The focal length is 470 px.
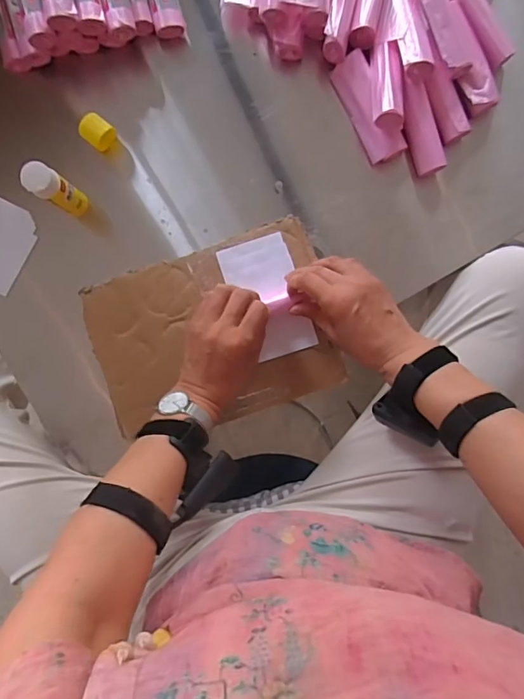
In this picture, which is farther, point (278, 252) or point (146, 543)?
point (278, 252)

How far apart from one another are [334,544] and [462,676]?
0.621ft

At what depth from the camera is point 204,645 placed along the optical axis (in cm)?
26.7

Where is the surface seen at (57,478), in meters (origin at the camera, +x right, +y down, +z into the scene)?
(-0.246, 0.155, 0.567)

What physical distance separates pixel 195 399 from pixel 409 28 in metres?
0.465

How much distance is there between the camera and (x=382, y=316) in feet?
1.550

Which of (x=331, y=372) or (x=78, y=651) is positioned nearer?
(x=78, y=651)

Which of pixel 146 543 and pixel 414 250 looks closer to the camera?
pixel 146 543

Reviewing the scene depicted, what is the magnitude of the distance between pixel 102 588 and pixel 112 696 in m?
0.100

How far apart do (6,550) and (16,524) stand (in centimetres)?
2.8

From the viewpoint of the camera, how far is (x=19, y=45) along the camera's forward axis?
20.12 inches

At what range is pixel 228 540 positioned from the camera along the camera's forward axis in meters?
0.412

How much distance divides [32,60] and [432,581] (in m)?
0.673

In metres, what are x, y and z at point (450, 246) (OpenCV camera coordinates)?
(0.235, -0.128, 0.588)

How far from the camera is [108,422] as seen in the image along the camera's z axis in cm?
57.7

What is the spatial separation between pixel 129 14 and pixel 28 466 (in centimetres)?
52.3

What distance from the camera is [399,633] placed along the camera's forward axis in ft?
0.822

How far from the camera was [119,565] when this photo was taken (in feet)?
1.140

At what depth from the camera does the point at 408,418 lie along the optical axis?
46.4cm

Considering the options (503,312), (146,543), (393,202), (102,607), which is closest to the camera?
(102,607)

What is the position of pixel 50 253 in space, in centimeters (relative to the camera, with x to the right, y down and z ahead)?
(-25.4, -11.5, 56.7)

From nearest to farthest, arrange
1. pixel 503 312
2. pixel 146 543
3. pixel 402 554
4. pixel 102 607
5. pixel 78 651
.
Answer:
pixel 78 651, pixel 102 607, pixel 146 543, pixel 402 554, pixel 503 312

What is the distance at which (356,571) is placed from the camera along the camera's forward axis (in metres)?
0.394
